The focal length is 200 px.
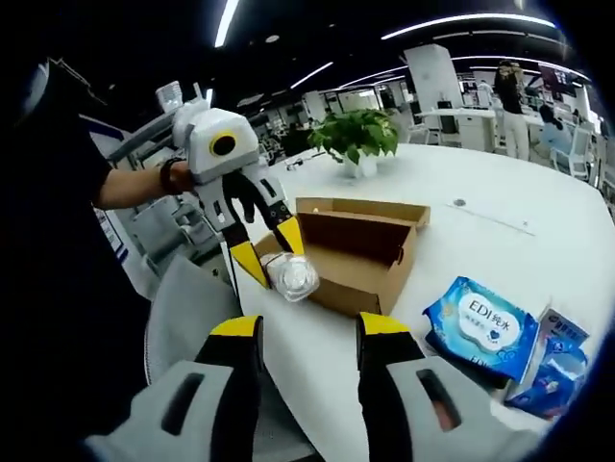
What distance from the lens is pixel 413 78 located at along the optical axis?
369.6 cm

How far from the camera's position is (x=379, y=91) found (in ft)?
15.02

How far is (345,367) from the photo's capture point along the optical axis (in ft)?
0.77

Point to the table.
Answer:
(501, 202)

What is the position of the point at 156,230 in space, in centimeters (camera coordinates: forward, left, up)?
(163.6, 154.6, -3.2)

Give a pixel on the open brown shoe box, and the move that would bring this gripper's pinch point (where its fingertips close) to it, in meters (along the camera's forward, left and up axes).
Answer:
[357, 248], offset (0.310, -0.098, 0.008)

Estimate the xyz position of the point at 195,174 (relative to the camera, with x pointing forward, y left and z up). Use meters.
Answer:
(0.175, 0.112, 0.052)

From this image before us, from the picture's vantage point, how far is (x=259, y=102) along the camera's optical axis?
502.2 cm

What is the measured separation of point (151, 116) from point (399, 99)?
5.94 metres

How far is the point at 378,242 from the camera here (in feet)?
1.25

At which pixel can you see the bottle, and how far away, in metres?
(291,277), 0.134 metres

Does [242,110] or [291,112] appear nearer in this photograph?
[242,110]

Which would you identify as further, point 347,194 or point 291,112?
point 291,112

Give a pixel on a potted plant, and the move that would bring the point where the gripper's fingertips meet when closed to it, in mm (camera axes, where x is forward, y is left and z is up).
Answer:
(360,135), offset (549, -182, 395)

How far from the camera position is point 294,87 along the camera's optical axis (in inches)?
197.11

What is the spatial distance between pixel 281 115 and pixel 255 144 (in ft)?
20.18

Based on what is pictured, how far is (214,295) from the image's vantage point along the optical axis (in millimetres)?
391

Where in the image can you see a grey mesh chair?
(183,318)

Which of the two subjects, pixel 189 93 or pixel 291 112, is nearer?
pixel 189 93

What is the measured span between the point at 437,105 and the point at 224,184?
5522 mm

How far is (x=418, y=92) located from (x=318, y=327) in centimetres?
585.9

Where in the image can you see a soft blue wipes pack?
(480, 327)

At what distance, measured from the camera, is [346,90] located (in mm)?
4888
